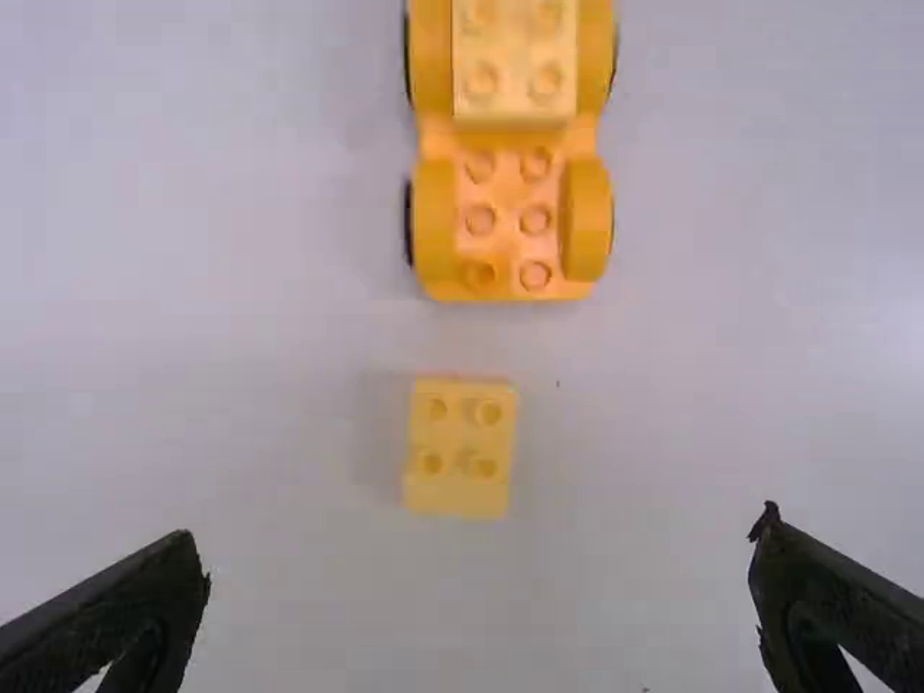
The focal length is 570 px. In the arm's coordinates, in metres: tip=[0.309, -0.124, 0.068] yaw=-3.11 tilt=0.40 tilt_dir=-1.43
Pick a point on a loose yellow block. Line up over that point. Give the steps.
Loose yellow block: pixel (459, 452)
Going straight down, the gripper lands at: (489, 445)
Offset right in the image: about -0.009 m
Offset up in the image: about -0.002 m
Image right, in the arm's axes = (cos(yaw), sin(yaw)) = (cos(-3.11), sin(-3.11)) = (-1.000, -0.032)
Image up, in the arm's axes = (-sin(yaw), cos(yaw)) = (0.032, -1.000)
Move = offset right * image right + offset up * image up = -0.009 * (-1.000, -0.032) + (-0.002) * (0.032, -1.000) = (0.009, 0.002) m
Target = tip + move = (0.309, -0.124) + (0.009, 0.002) = (0.318, -0.122) m
Length of the move = sqrt(0.009^2 + 0.002^2) = 0.009 m
Lined up before moving (within 0.02 m)? 0.009 < 0.02, so yes
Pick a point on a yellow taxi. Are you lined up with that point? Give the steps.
Yellow taxi: pixel (508, 233)
Going straight down, the gripper lands at: (489, 445)
Offset right in the image: about 0.007 m
Offset up in the image: about 0.066 m
Image right, in the arm's axes = (cos(yaw), sin(yaw)) = (cos(-3.11), sin(-3.11)) = (-1.000, -0.032)
Image up, in the arm's axes = (-sin(yaw), cos(yaw)) = (0.032, -1.000)
Move = offset right * image right + offset up * image up = 0.007 * (-1.000, -0.032) + 0.066 * (0.032, -1.000) = (-0.005, -0.066) m
Target = tip + move = (0.309, -0.124) + (-0.005, -0.066) = (0.304, -0.190) m
Length of the move = sqrt((-0.005)^2 + (-0.066)^2) = 0.066 m
Lined up (within 0.02 m)? 0.066 >= 0.02, so no
